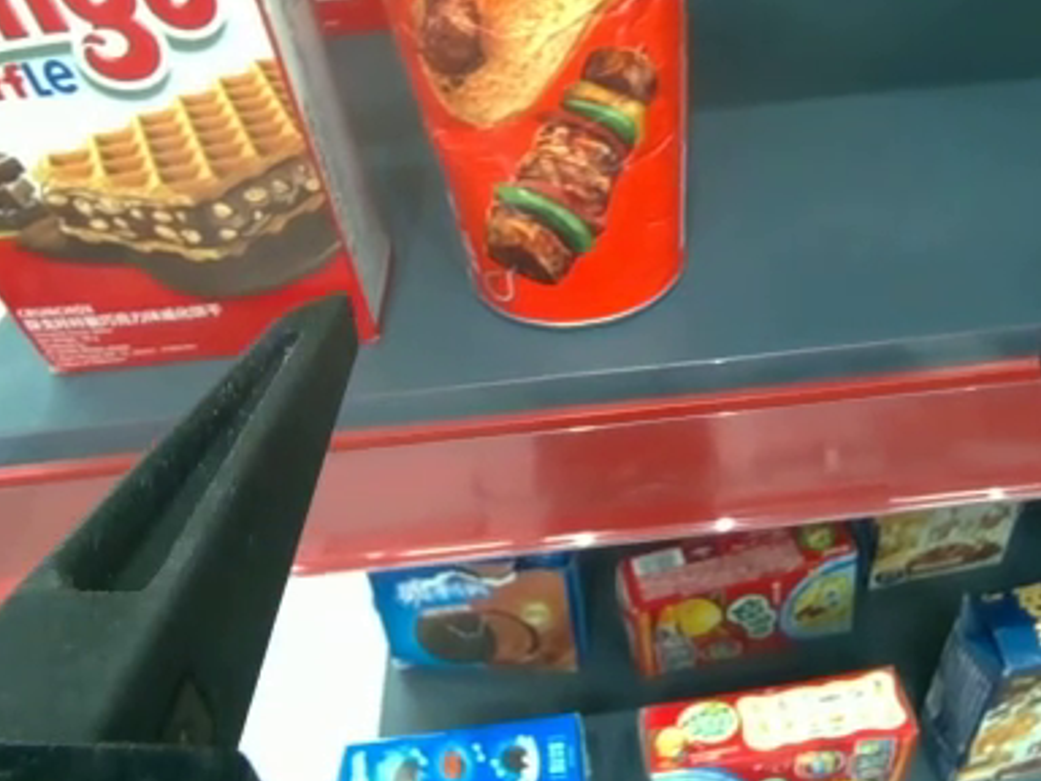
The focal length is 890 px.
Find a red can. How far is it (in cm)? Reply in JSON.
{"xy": [548, 101], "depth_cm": 20.9}
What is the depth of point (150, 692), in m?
0.073
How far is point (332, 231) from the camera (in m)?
0.225
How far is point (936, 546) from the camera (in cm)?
61.0
